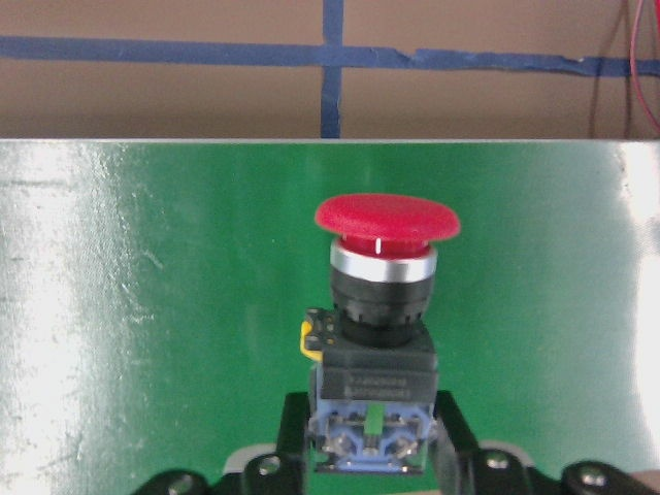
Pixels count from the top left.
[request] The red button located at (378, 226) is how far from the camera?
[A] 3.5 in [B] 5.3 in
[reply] [B] 5.3 in
